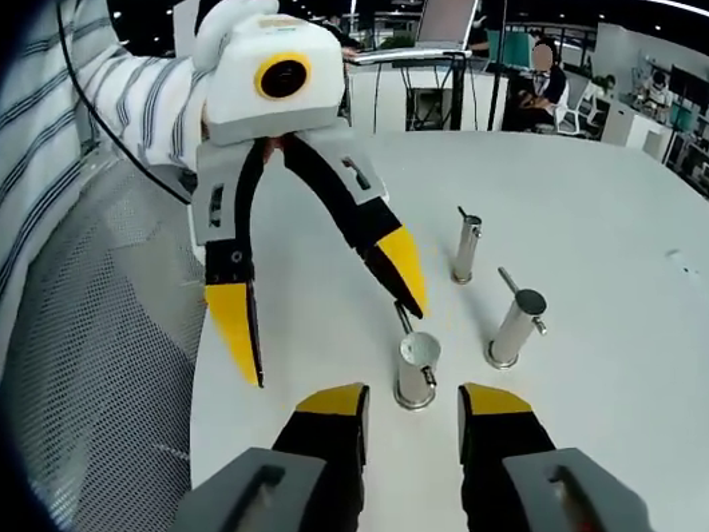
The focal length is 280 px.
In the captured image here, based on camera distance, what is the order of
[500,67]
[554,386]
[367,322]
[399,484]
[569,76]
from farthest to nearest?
[569,76], [500,67], [367,322], [554,386], [399,484]

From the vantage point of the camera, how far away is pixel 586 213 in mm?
291

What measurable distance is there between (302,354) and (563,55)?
5.99 meters

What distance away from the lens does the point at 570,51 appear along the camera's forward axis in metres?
2.81

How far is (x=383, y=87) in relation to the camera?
1.68 meters

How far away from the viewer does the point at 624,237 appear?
24.7cm

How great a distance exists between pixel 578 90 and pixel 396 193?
263.1 centimetres

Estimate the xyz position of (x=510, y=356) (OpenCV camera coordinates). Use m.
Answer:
(0.103, 0.062, 0.163)

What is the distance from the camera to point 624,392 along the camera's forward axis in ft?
0.41

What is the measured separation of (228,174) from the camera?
13.6cm

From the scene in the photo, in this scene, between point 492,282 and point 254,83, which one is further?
point 492,282

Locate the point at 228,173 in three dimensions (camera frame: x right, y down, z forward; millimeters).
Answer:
(-69, -48, 136)

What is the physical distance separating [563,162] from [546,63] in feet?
5.87

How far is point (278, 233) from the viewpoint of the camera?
0.32 m

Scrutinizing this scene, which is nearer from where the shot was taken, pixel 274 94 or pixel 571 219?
pixel 274 94

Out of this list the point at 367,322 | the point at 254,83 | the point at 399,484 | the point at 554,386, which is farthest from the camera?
the point at 367,322

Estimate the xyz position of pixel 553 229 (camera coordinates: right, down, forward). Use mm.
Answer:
(232, -44, 273)

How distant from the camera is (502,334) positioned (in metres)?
0.16

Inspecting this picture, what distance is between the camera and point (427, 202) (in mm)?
331

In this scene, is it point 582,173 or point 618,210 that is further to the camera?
point 582,173

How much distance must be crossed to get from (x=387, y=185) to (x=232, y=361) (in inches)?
11.35

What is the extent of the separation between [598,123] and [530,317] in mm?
3868

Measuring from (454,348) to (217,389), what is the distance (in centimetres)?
18.4
